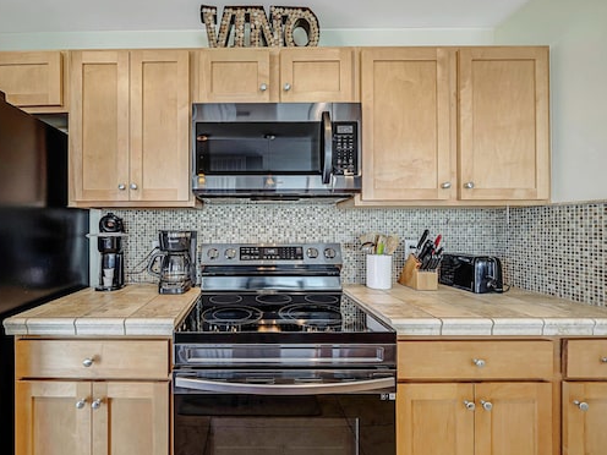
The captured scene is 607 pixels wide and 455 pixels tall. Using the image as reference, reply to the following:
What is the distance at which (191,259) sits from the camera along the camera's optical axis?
205 centimetres

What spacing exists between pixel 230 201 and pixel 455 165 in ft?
3.72

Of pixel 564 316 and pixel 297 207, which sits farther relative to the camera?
pixel 297 207

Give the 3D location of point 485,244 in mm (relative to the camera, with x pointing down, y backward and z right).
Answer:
(96, -2236, 1031)

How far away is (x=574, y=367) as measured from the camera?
4.64ft

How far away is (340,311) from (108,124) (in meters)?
1.40

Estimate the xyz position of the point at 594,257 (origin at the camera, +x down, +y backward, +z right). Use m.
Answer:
(0.13, -1.64, 1.19)

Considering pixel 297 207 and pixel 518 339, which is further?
pixel 297 207

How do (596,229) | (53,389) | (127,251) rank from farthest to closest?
(127,251), (596,229), (53,389)

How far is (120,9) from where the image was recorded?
72.5 inches

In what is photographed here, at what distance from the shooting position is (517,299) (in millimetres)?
1786

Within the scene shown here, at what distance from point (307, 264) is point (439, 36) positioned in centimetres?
149

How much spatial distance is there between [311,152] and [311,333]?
0.83 meters

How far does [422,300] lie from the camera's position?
1723 mm

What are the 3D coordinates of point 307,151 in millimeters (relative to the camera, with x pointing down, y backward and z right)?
(-354, -1755, 14)

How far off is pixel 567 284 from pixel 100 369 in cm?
199

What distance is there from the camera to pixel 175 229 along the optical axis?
6.81ft

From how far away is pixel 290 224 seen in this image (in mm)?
2134

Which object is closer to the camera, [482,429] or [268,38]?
[482,429]

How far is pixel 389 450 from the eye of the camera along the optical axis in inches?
52.7

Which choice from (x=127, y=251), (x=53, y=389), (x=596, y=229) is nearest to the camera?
(x=53, y=389)

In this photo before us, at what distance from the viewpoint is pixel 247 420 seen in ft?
4.23
